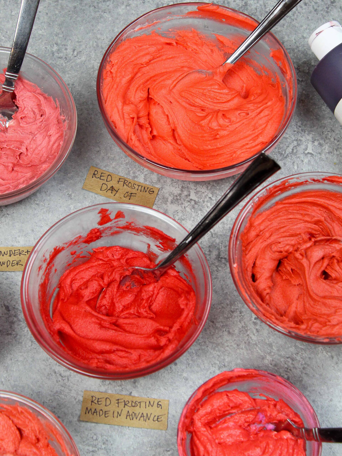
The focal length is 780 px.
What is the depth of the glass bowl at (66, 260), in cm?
66.6
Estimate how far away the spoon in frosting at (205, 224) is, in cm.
59.1
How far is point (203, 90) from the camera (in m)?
0.693
